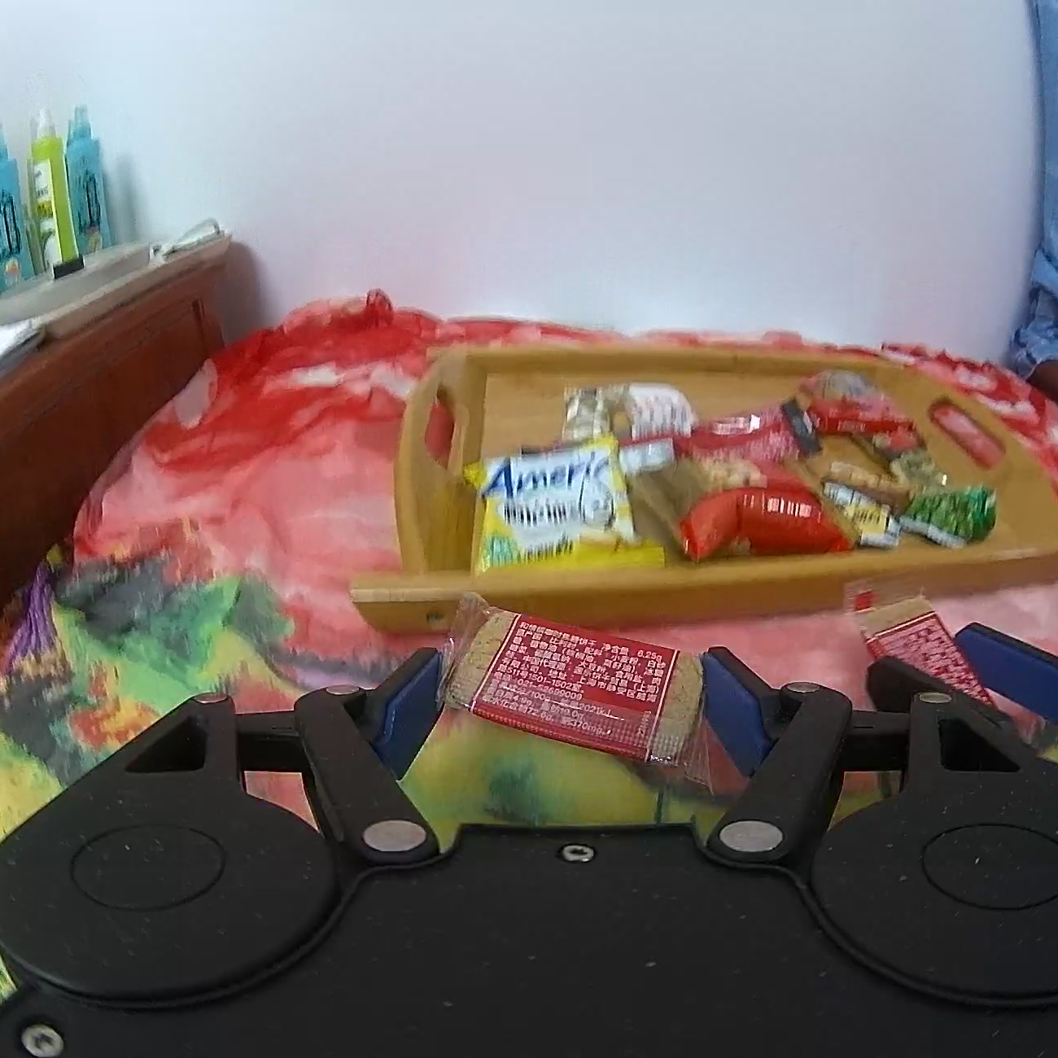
| depth of the wooden tray at pixel column 500, row 398 | 15.4 inches |
| the red label at pixel column 555, row 681 tip-to-tip length | 1.7 inches |
| the red label at pixel column 555, row 681 z-depth | 5.7 inches |
